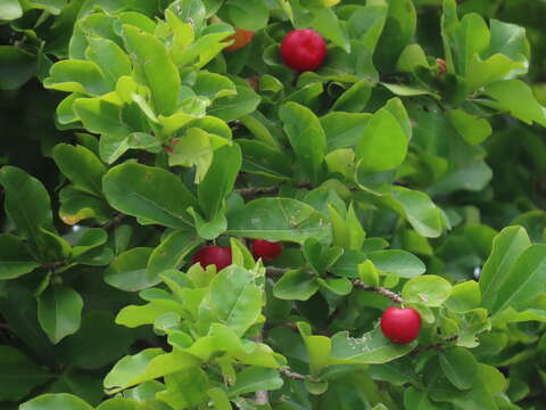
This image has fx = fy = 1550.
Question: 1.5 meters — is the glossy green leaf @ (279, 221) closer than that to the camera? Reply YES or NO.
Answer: YES

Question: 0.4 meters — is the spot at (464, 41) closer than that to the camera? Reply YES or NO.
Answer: NO

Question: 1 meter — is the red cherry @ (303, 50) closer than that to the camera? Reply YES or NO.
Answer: YES

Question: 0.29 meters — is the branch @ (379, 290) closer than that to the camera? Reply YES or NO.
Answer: NO

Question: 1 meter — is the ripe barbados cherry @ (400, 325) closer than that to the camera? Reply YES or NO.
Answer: YES

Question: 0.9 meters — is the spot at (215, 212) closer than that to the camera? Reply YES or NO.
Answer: YES

